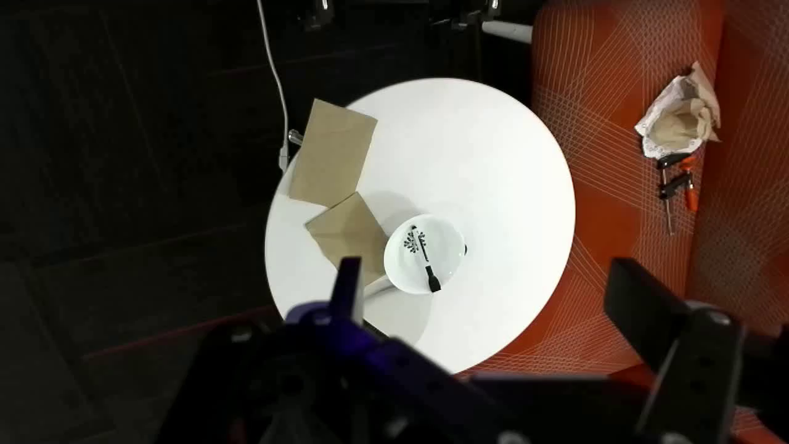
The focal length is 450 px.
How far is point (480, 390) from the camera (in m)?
0.087
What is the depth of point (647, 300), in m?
0.134
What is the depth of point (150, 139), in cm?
126.8
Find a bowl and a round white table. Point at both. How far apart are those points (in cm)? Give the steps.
Bowl: at (400, 266), depth ≈ 78.6 cm
Round white table: at (492, 154), depth ≈ 82.1 cm
Offset across the image ≈ 26.1 cm
Depth offset = 82.1 - 78.6 = 3.5 cm
Distance = √(offset across the image² + depth offset²) = √(26.1² + 3.5²) = 26.3 cm
